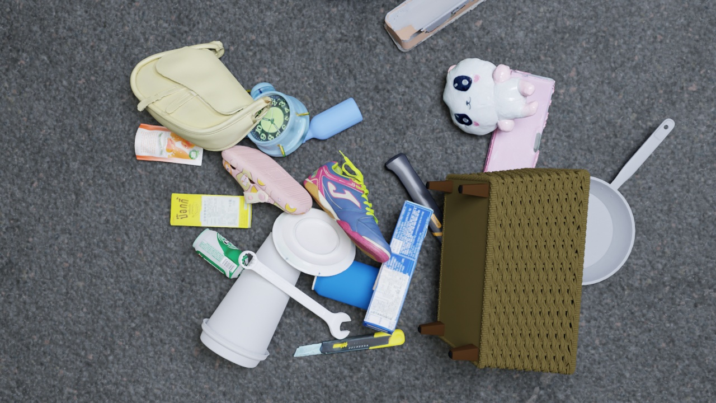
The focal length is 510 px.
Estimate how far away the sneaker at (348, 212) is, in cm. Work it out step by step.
Edges: (315, 170), (390, 257)
True span parallel to the image plane ≈ 19.9 cm
Span in pixels = √((390 - 315)² + (257 - 170)²) = 115 px
Depth = focal length × true span / span in pixels = 510 × 19.9 / 115 = 88.3 cm
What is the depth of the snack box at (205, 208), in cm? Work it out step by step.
Edges: (170, 209), (251, 212)
True span parallel to the image plane ≈ 15.4 cm
Span in pixels = √((251 - 170)² + (212 - 209)²) = 81 px
Depth = focal length × true span / span in pixels = 510 × 15.4 / 81 = 97.0 cm
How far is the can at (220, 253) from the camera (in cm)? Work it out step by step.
Edges: (197, 236), (241, 270)
True span parallel to the image plane ≈ 10.4 cm
Span in pixels = √((241 - 197)² + (270 - 236)²) = 56 px
Depth = focal length × true span / span in pixels = 510 × 10.4 / 56 = 94.7 cm
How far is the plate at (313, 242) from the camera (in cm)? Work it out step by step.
Edges: (273, 243), (353, 243)
True span parallel to the image plane ≈ 14.4 cm
Span in pixels = 353 - 273 = 80 px
Depth = focal length × true span / span in pixels = 510 × 14.4 / 80 = 91.8 cm
